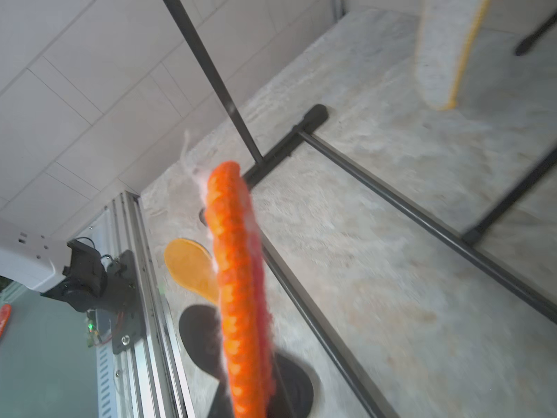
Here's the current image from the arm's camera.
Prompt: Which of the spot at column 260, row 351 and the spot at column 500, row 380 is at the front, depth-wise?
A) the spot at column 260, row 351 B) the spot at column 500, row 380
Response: A)

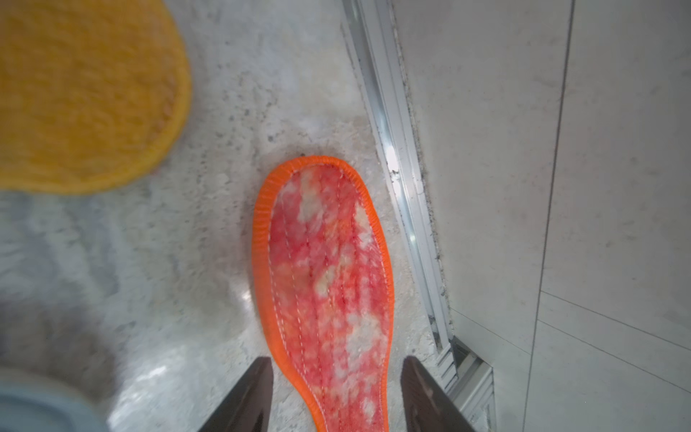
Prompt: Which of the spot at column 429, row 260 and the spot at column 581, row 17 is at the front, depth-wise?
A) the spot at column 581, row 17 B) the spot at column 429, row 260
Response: A)

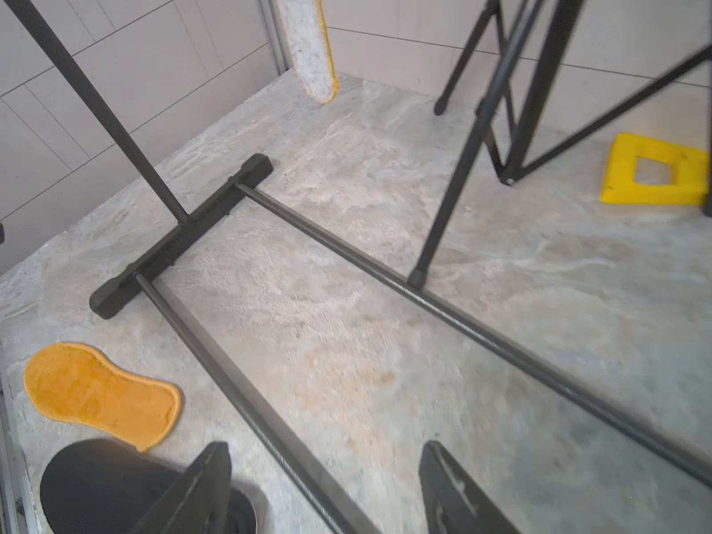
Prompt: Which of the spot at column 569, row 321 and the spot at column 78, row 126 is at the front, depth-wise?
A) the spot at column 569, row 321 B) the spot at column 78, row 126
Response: A)

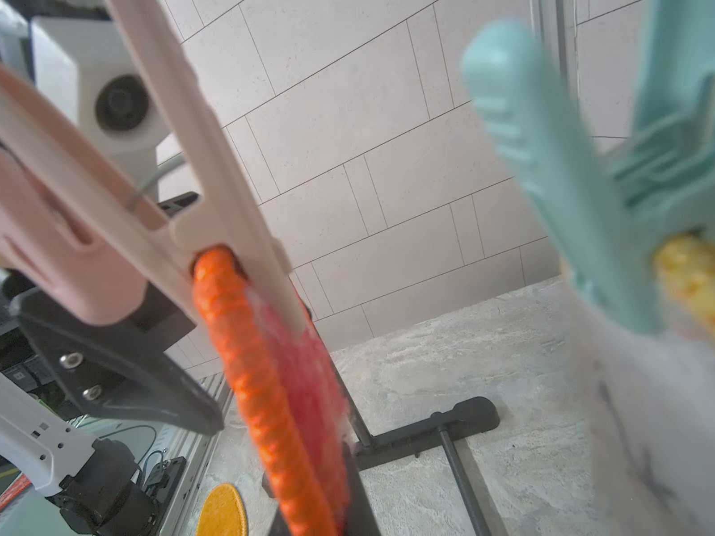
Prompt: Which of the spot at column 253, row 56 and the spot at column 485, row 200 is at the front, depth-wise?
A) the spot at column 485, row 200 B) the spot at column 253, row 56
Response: B)

